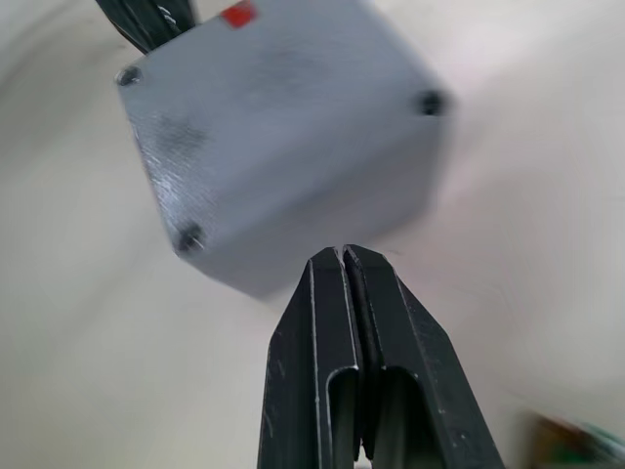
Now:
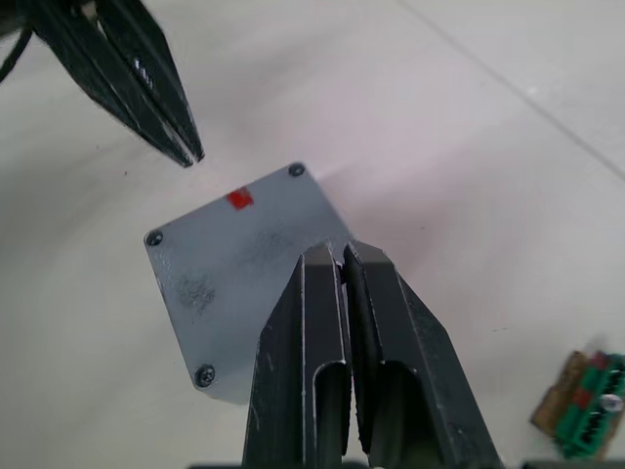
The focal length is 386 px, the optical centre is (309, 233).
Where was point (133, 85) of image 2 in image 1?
moved
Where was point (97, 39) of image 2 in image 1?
out of view
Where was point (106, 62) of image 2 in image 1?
out of view
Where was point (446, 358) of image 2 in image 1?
on the gripper
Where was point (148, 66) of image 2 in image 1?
moved
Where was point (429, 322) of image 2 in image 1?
on the gripper
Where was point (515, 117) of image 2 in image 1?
out of view
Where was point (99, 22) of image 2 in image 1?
out of view
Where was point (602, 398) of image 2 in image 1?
out of view
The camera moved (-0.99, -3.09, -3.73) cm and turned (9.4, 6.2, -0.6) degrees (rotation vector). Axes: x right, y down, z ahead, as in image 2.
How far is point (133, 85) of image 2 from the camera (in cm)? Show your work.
Match in image 1: it moved, so can't triangulate
Estimated depth ~ 12.1 cm
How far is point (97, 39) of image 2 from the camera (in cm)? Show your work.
Match in image 1: out of view, so can't triangulate
Estimated depth ~ 11.8 cm
